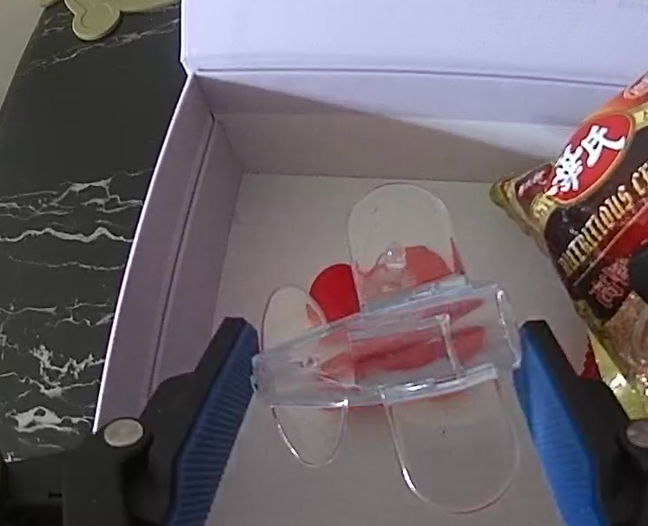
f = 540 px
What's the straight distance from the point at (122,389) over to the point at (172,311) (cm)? Somewhere around 3.0 cm.
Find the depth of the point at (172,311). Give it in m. Roughly 0.145 m from the viewpoint.
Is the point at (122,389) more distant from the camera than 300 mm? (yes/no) No
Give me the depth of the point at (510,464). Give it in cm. It's about 14.7 cm away.
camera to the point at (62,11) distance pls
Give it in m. That's 0.260 m.
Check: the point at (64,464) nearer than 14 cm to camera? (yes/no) Yes
